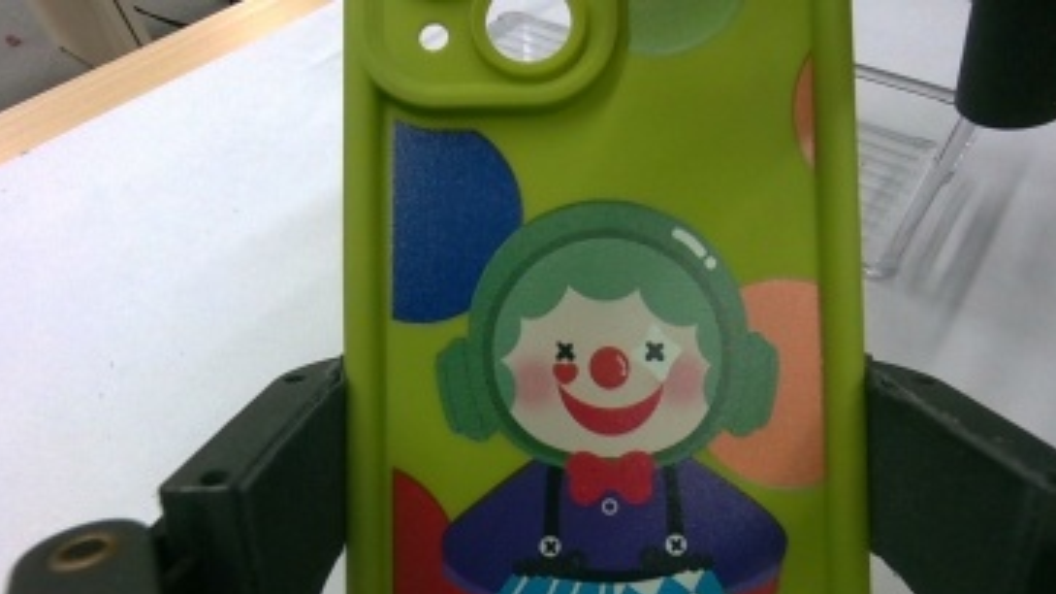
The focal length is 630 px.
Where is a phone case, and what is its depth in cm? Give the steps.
Position in the image: (609, 516)
Edge pixels: (348, 351), (860, 346)
Apparent size = sqrt((860 - 348)^2 + (351 - 346)^2) = 512 px
Actual size: about 6.7 cm
Distance = focal length * actual size / apparent size = 630 * 6.7 / 512 = 8.2 cm
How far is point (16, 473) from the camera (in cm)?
20.2
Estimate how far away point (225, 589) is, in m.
0.061
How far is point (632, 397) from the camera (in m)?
0.083
